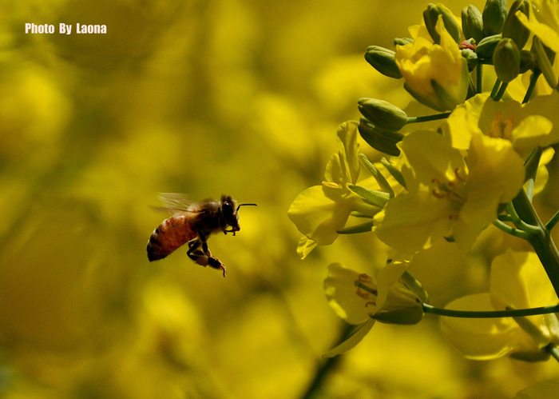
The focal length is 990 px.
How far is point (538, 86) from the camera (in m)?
0.122
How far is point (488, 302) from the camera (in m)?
0.129
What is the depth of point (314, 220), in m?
0.123
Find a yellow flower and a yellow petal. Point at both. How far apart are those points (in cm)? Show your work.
Yellow flower: pixel (448, 191), depth ≈ 11.2 cm
Yellow petal: pixel (351, 340), depth ≈ 12.3 cm
Difference in the image plane ≈ 2.1 cm
Depth difference = 12.3 - 11.2 = 1.1 cm
Straight-line distance = √(difference in the image plane² + depth difference²) = √(2.1² + 1.1²) = 2.4 cm
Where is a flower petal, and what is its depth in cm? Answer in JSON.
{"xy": [414, 221], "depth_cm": 11.0}
